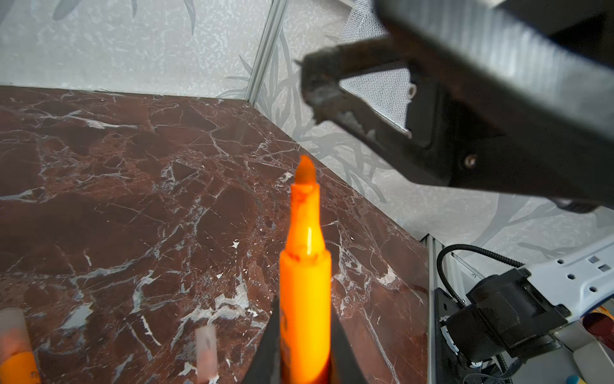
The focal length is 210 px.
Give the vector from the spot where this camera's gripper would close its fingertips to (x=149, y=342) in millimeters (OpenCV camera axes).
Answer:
(-140, 75, 98)

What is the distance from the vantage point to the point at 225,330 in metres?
0.23

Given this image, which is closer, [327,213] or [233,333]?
[233,333]

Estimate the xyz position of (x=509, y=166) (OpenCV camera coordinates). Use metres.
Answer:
(0.076, -0.009, 0.080)

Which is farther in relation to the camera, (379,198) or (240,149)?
(379,198)

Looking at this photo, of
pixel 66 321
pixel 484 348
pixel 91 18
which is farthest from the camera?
pixel 91 18

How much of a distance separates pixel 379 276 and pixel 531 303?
0.20m

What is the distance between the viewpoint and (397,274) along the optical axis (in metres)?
0.43

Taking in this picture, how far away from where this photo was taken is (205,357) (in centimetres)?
20.3

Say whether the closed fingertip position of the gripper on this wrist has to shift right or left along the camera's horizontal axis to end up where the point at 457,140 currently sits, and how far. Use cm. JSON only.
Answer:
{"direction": "right", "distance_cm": 7.1}

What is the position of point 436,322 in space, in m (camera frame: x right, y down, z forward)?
(0.222, 0.210, 0.368)

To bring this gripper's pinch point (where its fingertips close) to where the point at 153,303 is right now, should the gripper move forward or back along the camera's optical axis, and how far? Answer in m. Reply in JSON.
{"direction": "forward", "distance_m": 0.120}

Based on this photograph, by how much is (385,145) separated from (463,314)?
381 mm

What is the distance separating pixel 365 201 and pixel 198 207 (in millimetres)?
430

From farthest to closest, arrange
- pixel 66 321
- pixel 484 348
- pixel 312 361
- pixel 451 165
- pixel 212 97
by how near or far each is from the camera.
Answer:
1. pixel 212 97
2. pixel 484 348
3. pixel 66 321
4. pixel 451 165
5. pixel 312 361

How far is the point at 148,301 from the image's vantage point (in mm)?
213

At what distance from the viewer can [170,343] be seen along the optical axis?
198 millimetres

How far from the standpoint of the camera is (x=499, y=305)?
28.6 cm

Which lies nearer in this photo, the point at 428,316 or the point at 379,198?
the point at 428,316

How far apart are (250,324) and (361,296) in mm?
186

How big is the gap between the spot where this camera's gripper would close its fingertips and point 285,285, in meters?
0.05

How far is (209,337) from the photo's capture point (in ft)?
0.70

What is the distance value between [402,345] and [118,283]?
365mm

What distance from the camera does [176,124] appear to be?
17.48 inches

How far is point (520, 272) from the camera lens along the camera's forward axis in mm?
286

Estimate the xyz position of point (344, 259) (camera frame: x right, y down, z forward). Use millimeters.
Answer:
(70, 115, 390)

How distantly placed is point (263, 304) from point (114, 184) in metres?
0.24
